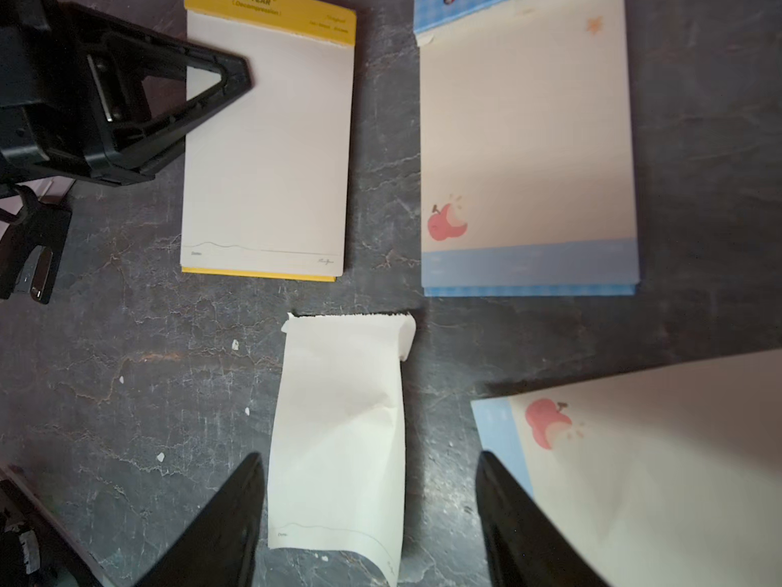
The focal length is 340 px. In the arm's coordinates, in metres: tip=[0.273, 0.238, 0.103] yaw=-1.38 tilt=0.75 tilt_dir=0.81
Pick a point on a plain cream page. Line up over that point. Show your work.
Plain cream page: at (341, 430)
Where the gripper would land: (451, 408)
Error right in the picture ≈ -0.066 m
Error up in the picture ≈ -0.018 m
Picture right, in the arm's axes = (cos(yaw), sin(yaw)) = (cos(-1.38), sin(-1.38)) = (0.190, -0.982)
Picture up, in the arm's axes = (-sin(yaw), cos(yaw)) = (0.982, 0.190)
Move = error right × picture right + error up × picture up = -0.066 × (0.190, -0.982) + (-0.018) × (0.982, 0.190) = (-0.030, 0.061) m
New position = tip + move = (0.273, 0.238) + (-0.030, 0.061) = (0.243, 0.299) m
Length of the move = √((-0.030)² + 0.061²) = 0.068 m
Lined up to begin with (within 0.02 m)? 0.068 ≥ 0.02, so no
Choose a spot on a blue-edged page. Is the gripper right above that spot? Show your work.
Blue-edged page: at (673, 458)
Where the gripper would land: (451, 408)
Error right in the picture ≈ 0.086 m
Error up in the picture ≈ -0.008 m
Picture right, in the arm's axes = (cos(yaw), sin(yaw)) = (cos(-1.38), sin(-1.38)) = (0.190, -0.982)
Picture up, in the arm's axes = (-sin(yaw), cos(yaw)) = (0.982, 0.190)
Move = error right × picture right + error up × picture up = 0.086 × (0.190, -0.982) + (-0.008) × (0.982, 0.190) = (0.008, -0.086) m
New position = tip + move = (0.273, 0.238) + (0.008, -0.086) = (0.281, 0.152) m
Length of the move = √(0.008² + (-0.086)²) = 0.086 m
Lined up (within 0.02 m)? 0.086 ≥ 0.02, so no
